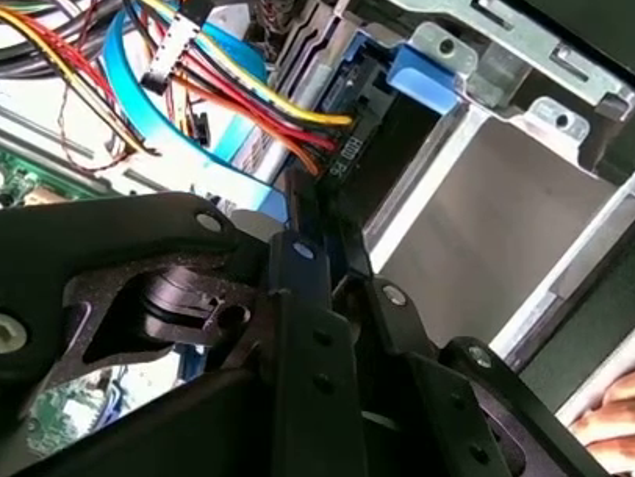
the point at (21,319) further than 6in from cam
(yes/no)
No.

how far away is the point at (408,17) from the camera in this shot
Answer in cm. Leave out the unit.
15.4

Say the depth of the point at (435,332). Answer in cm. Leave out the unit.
25.1

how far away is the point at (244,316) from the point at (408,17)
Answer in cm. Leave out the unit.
8.6

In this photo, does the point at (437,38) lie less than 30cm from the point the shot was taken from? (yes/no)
Yes.

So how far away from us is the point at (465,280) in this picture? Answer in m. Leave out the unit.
0.249

